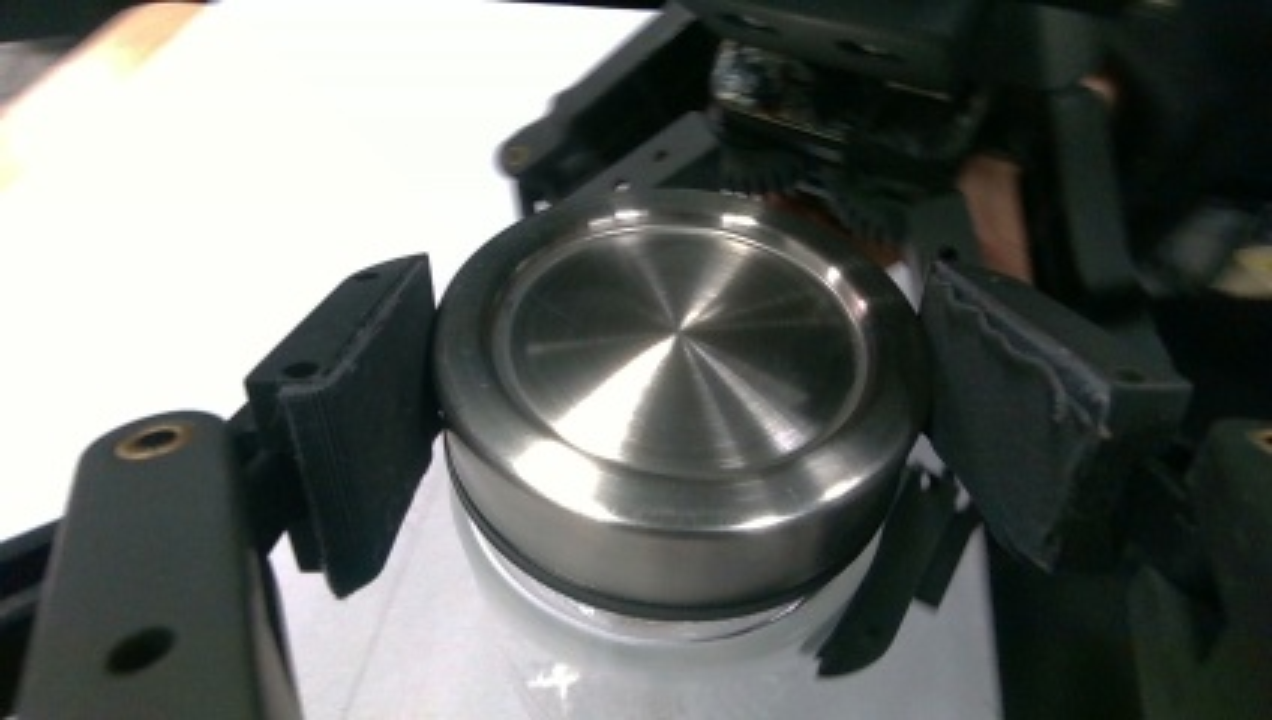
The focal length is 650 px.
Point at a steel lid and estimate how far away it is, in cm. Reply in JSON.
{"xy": [676, 346], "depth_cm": 9.6}
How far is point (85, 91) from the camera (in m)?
0.443
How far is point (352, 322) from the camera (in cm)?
8.3
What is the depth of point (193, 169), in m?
0.378
